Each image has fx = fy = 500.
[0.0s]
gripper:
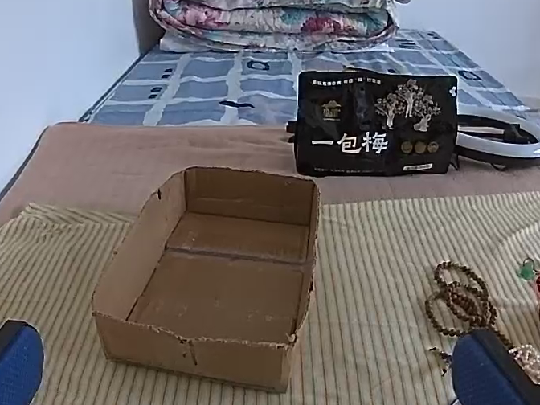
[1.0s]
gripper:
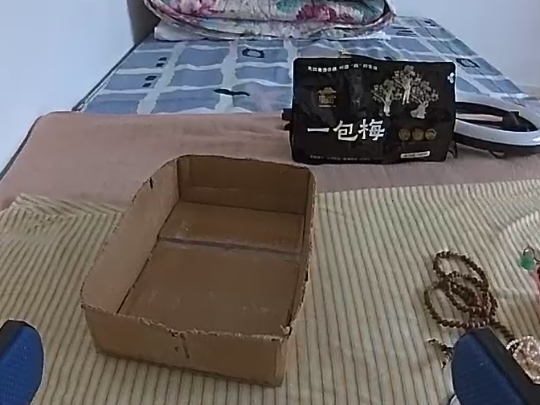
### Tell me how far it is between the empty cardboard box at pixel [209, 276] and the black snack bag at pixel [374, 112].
~34.4 cm.

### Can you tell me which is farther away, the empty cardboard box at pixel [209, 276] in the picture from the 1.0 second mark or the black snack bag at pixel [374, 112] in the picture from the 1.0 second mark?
The black snack bag.

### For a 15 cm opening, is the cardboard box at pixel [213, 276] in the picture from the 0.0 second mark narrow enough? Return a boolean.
False

